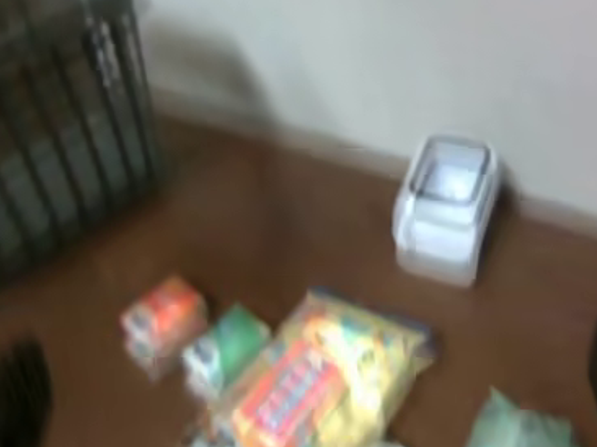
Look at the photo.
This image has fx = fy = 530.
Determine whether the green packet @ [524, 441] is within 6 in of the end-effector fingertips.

no

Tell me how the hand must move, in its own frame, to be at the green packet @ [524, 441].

6.1 in to the right, 10.2 in down, 7.7 in forward

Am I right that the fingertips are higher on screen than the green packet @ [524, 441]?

yes

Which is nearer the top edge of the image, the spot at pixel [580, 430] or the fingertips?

the fingertips

